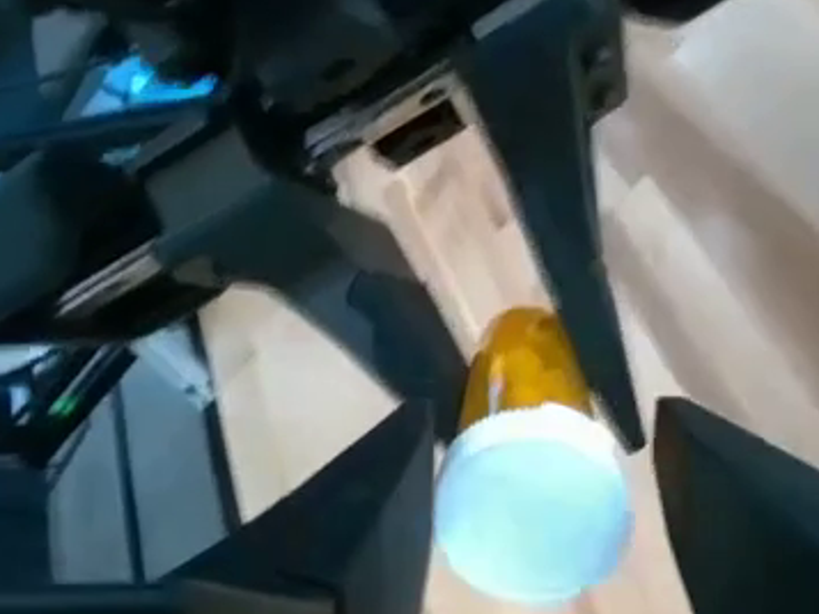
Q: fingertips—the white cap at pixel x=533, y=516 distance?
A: 0.014 m
